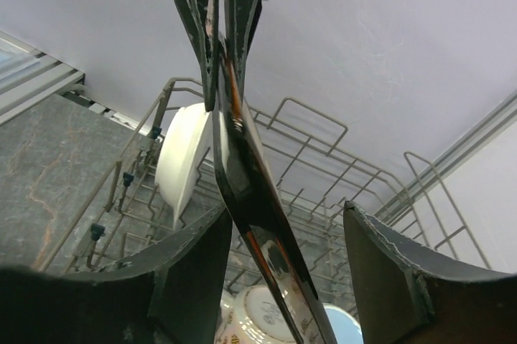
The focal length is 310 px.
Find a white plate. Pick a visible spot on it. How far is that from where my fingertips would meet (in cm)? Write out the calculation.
Where the fingertips would meet: at (287, 208), depth ~ 15.0 cm
White plate: at (187, 140), depth ~ 35.5 cm
Forward = object depth - fingertip depth = 35.5 - 15.0 = 20.5 cm
Right of the fingertips ~ -11.6 cm
Down from the fingertips ~ -5.5 cm
Straight-line distance = sqrt(forward**2 + right**2 + down**2) = sqrt(20.5**2 + (-11.6)**2 + (-5.5)**2) = 24.2 cm
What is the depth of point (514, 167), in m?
0.51
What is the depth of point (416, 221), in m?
0.58
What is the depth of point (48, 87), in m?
0.55
